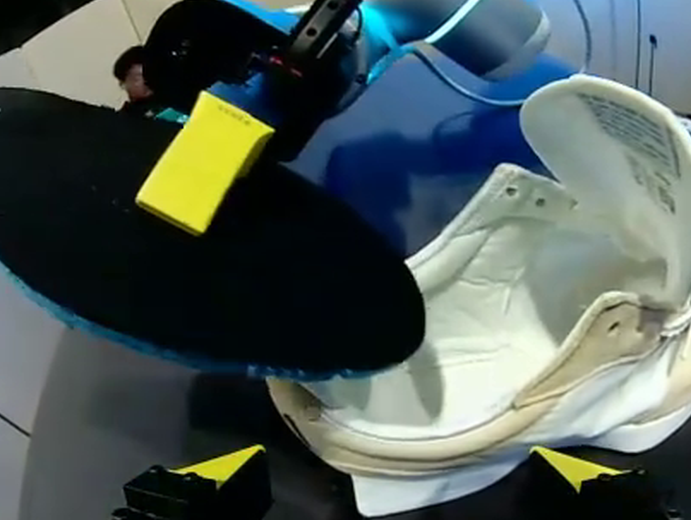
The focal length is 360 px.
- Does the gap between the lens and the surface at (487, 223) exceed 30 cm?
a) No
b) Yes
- a
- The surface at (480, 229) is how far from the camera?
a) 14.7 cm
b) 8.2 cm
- a
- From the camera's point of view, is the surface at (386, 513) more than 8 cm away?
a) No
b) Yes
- b
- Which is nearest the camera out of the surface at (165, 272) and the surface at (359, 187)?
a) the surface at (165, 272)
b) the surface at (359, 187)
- a
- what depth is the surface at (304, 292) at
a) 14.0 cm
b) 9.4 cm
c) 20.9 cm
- b
